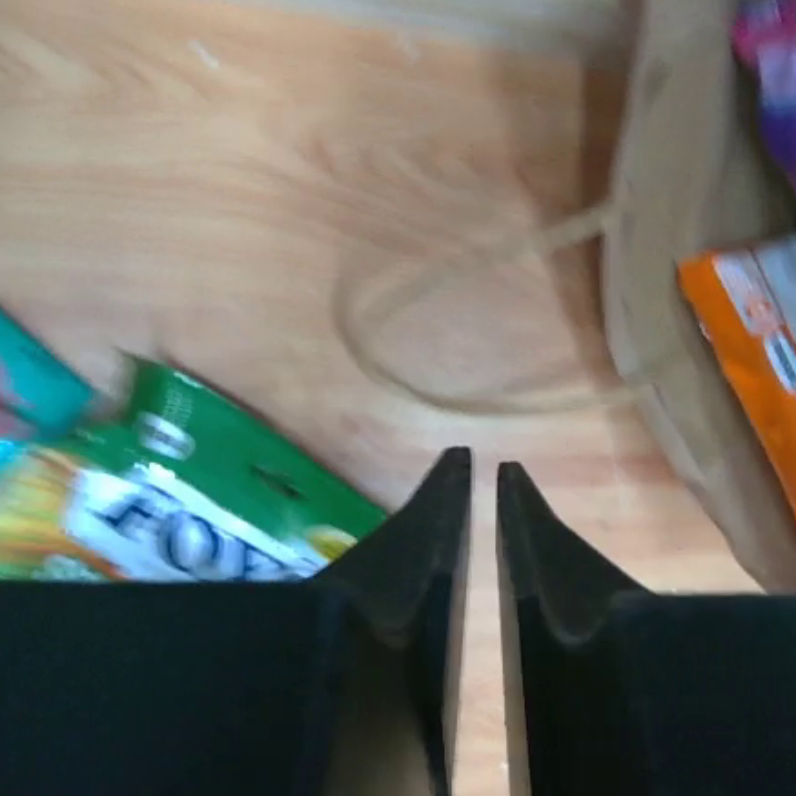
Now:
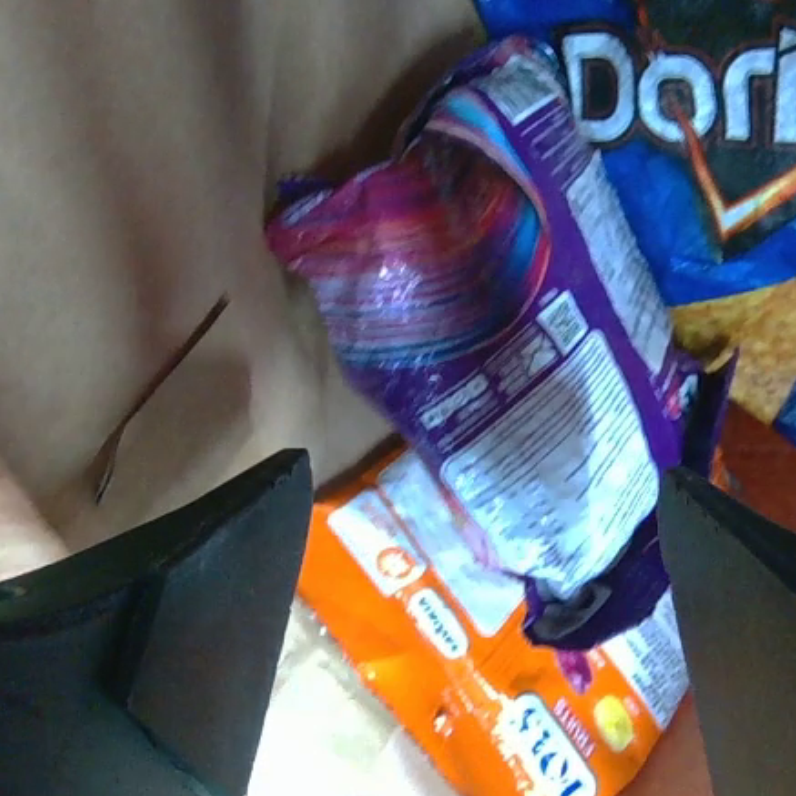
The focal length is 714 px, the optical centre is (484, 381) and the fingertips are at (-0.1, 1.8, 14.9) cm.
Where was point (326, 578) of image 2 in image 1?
[707, 299]
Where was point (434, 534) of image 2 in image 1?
[791, 305]
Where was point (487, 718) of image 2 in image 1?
out of view
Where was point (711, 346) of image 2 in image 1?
out of view
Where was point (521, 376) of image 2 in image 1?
out of view
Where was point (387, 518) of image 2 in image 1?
[758, 277]
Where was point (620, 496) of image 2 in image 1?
out of view
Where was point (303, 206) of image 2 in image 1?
[764, 10]
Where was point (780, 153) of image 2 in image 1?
out of view
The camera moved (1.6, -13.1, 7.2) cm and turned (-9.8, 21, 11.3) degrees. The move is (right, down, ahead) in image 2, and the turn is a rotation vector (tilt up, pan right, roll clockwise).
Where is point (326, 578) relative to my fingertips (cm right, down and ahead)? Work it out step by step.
Same point in image 1: (707, 299)
Lens distortion: small
Without the rotation = (707, 299) rotated by (9.8, -21, -11.3) degrees = (410, 160)
Shift in y = 160 - 578 = -418 px
Pixels from centre = 160 - 381 = -221 px
Depth = (focal length * move down - pixels from centre * move ahead) / shift = (714 * (-13.1) - (-221) * 7.2) / (-418) = (-9353.4 - (-1591.2)) / (-418) = -7762.2 / (-418) = 18.6 cm
Right of the camera = (x - centre x) * depth / focal length = (326 - 484) * 18.6 / 714 = -4.1 cm
Down from the camera = (y - centre y) * depth / focal length = (578 - 381) * 18.6 / 714 = 5.1 cm
Offset = (right, down, depth) - fingertips = (-4.1, 5.1, 18.6) - (-0.1, 1.8, 14.9) = (-4.0, 3.3, 3.7) cm
Would closing now pinch that exact spot? no
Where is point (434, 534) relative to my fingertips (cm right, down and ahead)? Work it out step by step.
Same point in image 1: (791, 305)
Lens distortion: small
Without the rotation = (791, 305) rotated by (9.8, -21, -11.3) degrees = (488, 157)
Shift in y = 157 - 534 = -377 px
Pixels from centre = 157 - 381 = -224 px
Depth = (focal length * move down - pixels from centre * move ahead) / shift = (714 * (-13.1) - (-224) * 7.2) / (-377) = (-9353.4 - (-1612.8)) / (-377) = -7740.6 / (-377) = 20.5 cm
Right of the camera = (x - centre x) * depth / focal length = (434 - 484) * 20.5 / 714 = -1.4 cm
Down from the camera = (y - centre y) * depth / focal length = (534 - 381) * 20.5 / 714 = 4.4 cm
Offset = (right, down, depth) - fingertips = (-1.4, 4.4, 20.5) - (-0.1, 1.8, 14.9) = (-1.3, 2.6, 5.6) cm
Would closing now pinch that exact spot? no
